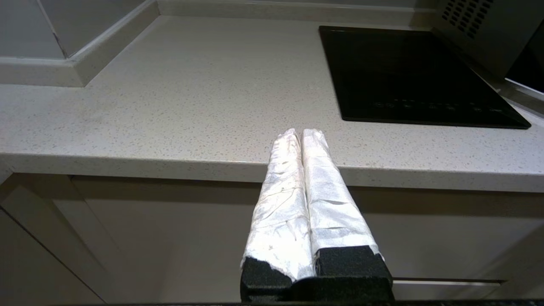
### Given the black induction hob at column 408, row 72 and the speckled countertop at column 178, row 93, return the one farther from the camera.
the black induction hob

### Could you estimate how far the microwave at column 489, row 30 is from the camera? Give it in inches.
22.4 in

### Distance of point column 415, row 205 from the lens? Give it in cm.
48.1 cm

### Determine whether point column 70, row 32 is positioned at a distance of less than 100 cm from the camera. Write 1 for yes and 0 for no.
1

